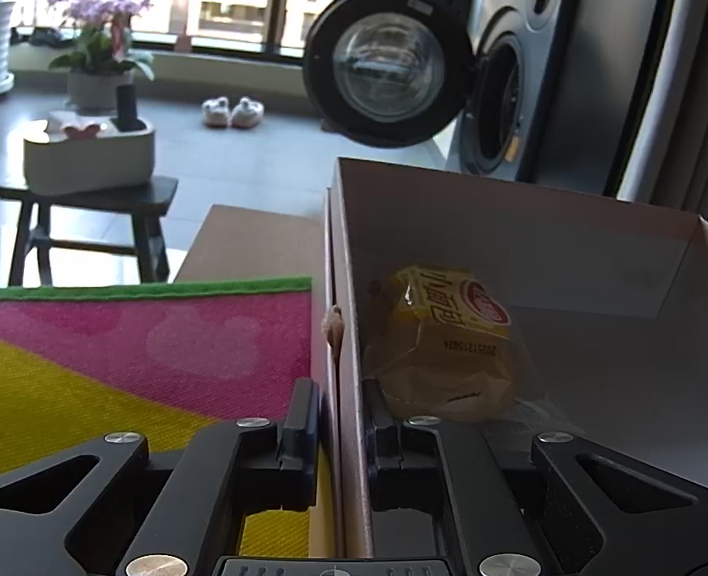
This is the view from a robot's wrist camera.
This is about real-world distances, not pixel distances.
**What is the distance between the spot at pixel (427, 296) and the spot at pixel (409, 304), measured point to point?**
0.4 inches

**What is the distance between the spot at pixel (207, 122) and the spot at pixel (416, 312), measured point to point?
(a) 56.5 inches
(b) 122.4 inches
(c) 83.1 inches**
c

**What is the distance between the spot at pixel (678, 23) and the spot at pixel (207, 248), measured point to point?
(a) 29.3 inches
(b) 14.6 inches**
a

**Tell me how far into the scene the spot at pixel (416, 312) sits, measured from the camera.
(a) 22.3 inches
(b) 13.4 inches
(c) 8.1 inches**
c

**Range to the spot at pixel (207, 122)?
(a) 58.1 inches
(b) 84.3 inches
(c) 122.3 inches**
b

